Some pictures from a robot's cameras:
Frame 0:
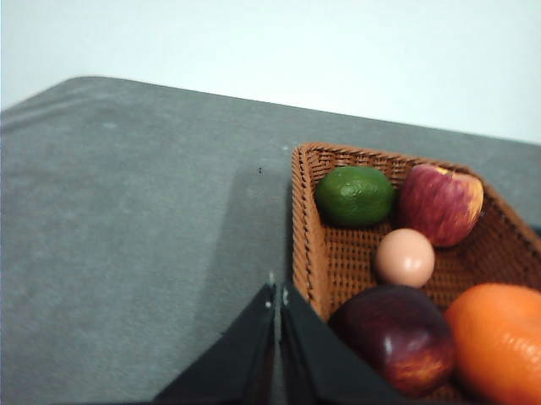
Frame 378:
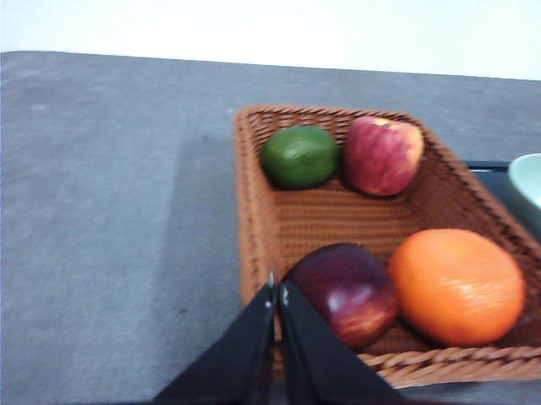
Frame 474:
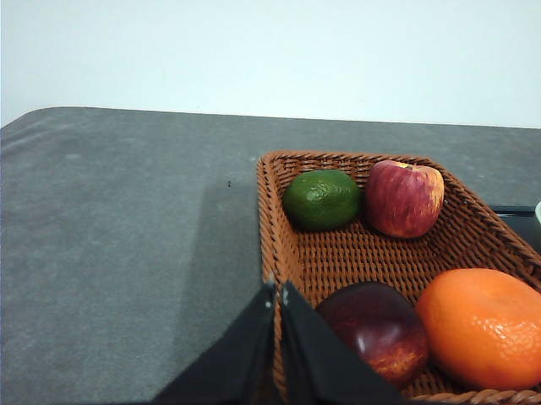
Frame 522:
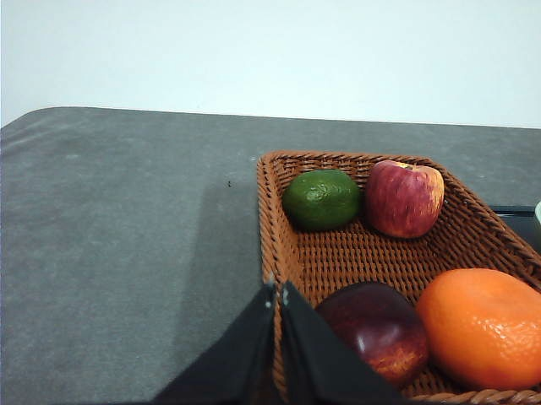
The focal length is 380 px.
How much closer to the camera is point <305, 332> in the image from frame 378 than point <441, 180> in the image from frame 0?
0.242 m
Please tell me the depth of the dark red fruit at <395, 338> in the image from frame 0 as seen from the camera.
about 0.193 m
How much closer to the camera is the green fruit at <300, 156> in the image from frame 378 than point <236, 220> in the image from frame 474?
0.064 m
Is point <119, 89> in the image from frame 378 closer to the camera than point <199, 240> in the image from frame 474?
no
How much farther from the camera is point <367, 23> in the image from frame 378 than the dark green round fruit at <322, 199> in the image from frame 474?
0.324 m
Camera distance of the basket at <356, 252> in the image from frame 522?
about 0.351 m
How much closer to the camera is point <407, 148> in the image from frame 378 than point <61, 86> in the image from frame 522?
0.339 m
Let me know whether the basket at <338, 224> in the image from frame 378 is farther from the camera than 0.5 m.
no
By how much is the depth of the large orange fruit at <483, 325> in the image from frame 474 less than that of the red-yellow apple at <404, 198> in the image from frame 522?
0.128 m
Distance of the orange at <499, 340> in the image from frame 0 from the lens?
about 0.207 m
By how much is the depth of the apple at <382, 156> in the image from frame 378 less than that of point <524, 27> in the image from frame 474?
0.334 m
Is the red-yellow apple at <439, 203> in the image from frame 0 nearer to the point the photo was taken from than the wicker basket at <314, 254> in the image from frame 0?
no
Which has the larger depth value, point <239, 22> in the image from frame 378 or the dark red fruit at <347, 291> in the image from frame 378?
point <239, 22> in the image from frame 378
